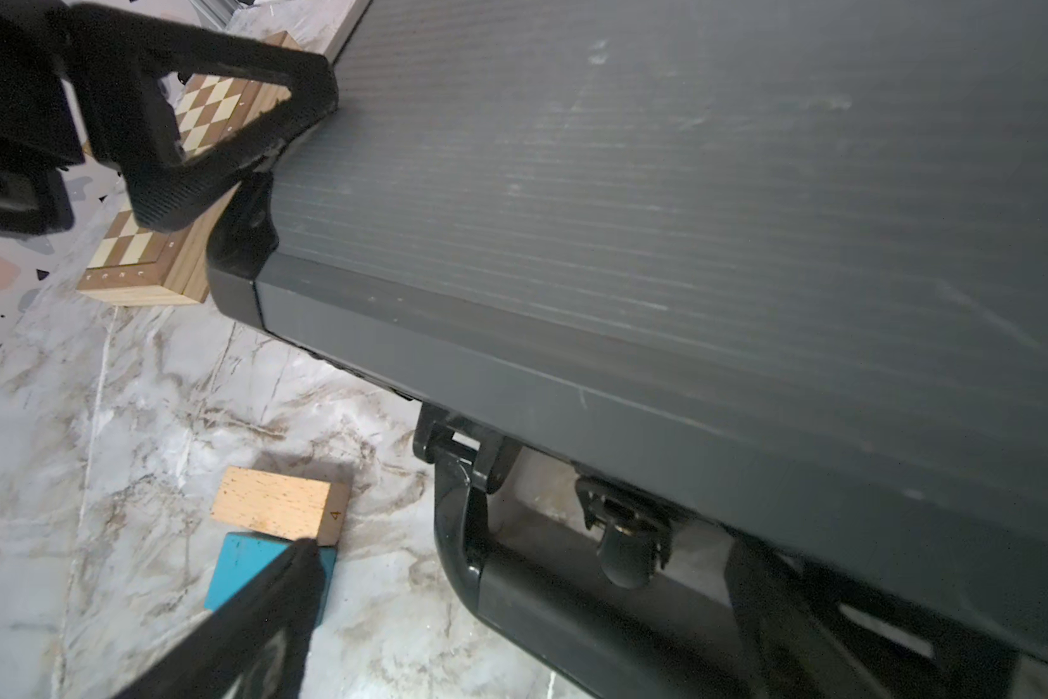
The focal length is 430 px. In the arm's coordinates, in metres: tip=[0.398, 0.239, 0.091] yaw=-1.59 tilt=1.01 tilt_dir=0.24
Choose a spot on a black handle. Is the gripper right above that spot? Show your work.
Black handle: at (554, 596)
Going straight down, the gripper lands at: (590, 562)
Offset right in the image ≈ -0.015 m
Offset up in the image ≈ -0.009 m
Image right, in the arm's axes = (cos(yaw), sin(yaw)) = (cos(-1.59), sin(-1.59)) = (-0.019, -1.000)
Image up, in the arm's axes = (-sin(yaw), cos(yaw)) = (1.000, -0.019)
Move = offset right × image right + offset up × image up = -0.015 × (-0.019, -1.000) + (-0.009) × (1.000, -0.019) = (-0.009, 0.015) m
Target = tip + move = (0.398, 0.239) + (-0.009, 0.015) = (0.389, 0.254) m
Distance to move = √((-0.009)² + 0.015²) = 0.017 m
Lined up (within 0.02 m)? 0.017 < 0.02, so yes
